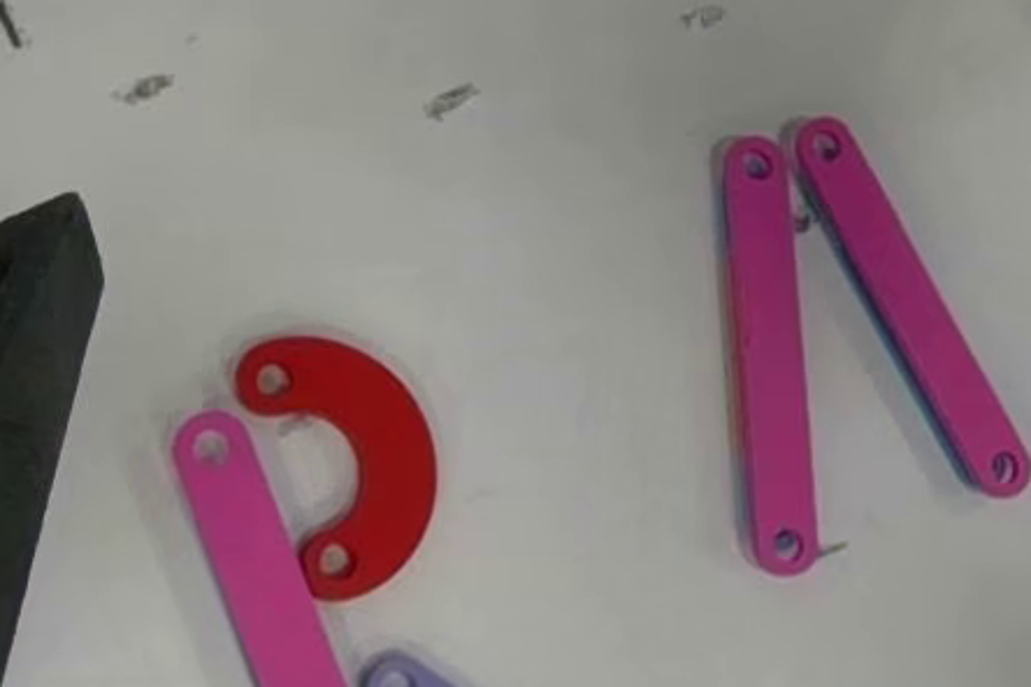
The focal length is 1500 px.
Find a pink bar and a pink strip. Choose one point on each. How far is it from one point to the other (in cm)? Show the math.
Pink bar: pixel (753, 172), depth ≈ 45.5 cm
Pink strip: pixel (300, 678), depth ≈ 37.6 cm
Gap in the image plane ≈ 18.2 cm
Depth gap = 45.5 − 37.6 = 7.9 cm
Total distance = √(gap in the image plane² + depth gap²) = √(18.2² + 7.9²) = 19.8 cm
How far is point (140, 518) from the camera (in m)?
0.383
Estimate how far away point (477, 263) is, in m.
0.427
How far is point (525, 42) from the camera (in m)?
0.446
